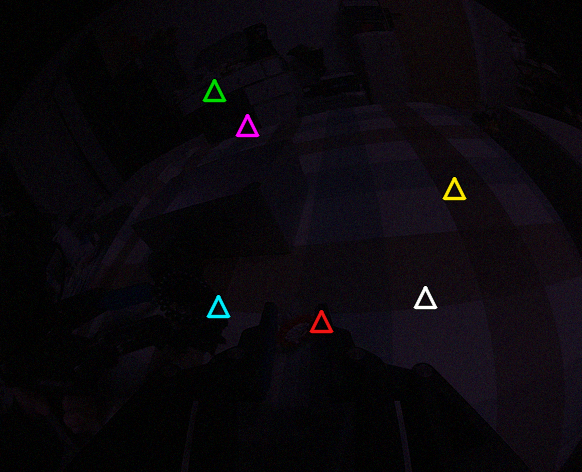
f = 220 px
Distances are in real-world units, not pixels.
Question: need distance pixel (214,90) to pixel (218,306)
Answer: approximately 1806 mm

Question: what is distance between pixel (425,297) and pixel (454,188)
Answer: approximately 127 mm

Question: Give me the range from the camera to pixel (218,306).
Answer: approximately 171 mm

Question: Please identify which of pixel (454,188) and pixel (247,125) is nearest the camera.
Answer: pixel (454,188)

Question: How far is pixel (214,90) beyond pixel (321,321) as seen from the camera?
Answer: approximately 1207 mm

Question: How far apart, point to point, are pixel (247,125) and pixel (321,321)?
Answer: approximately 2019 mm

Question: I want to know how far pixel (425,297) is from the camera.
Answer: approximately 122 mm

